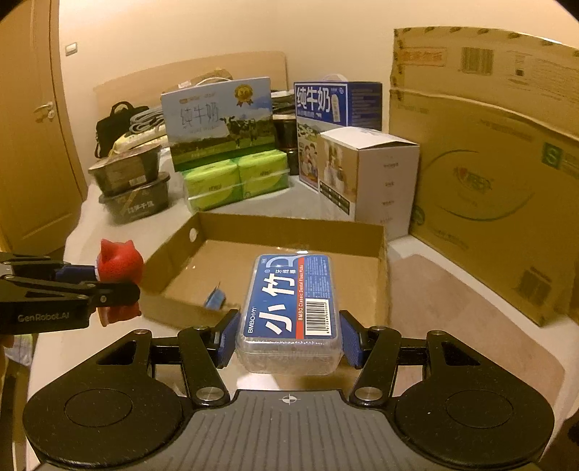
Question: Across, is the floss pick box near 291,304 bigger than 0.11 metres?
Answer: no

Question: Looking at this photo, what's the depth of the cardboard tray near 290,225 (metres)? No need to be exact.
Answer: 0.44 metres.

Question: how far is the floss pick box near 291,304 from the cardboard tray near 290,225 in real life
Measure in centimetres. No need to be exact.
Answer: Just about 32 centimetres.

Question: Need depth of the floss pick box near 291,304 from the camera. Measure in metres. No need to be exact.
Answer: Looks like 0.13 metres.

